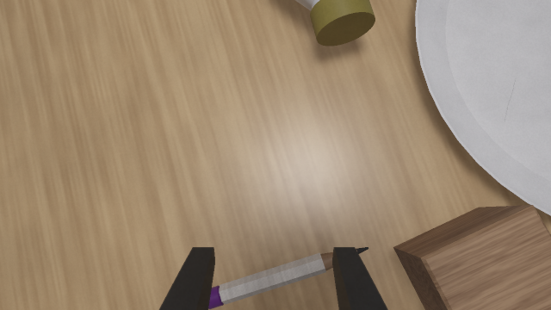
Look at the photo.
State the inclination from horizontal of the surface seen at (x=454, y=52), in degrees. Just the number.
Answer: 0
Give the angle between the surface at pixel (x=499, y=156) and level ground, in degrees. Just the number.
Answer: 29
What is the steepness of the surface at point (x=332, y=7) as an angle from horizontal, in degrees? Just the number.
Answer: 23
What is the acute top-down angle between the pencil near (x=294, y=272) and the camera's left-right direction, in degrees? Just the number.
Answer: 18
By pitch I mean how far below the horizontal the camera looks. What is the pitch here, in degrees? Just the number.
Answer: 79
